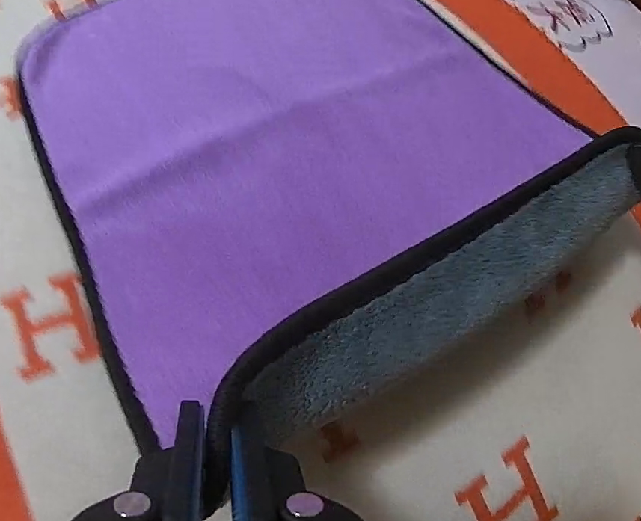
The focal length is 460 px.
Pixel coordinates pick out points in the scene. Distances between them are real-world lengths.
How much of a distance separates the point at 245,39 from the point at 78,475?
26.3cm

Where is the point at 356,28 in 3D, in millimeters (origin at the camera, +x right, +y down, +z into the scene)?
(32, -156, 285)

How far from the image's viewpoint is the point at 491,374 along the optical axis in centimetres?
20.0

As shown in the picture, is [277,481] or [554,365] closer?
[277,481]

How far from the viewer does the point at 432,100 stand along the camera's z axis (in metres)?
0.263

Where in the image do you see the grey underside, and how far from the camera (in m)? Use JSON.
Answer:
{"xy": [434, 309], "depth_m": 0.151}

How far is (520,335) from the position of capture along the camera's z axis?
210mm

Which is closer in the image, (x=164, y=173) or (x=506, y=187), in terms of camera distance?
(x=164, y=173)

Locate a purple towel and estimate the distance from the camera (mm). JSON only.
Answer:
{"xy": [255, 108], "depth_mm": 243}

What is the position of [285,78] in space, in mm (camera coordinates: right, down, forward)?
(-16, -107, 256)

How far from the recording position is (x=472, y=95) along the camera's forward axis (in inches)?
10.71

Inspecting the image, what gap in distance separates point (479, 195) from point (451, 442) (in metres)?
0.126

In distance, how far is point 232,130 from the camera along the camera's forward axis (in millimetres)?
234

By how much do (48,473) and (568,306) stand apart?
265mm

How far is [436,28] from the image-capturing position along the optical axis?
29.9 centimetres

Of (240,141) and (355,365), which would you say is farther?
(240,141)

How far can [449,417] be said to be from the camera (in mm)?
189

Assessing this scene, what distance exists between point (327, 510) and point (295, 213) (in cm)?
15.9

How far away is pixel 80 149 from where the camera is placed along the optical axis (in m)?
0.220
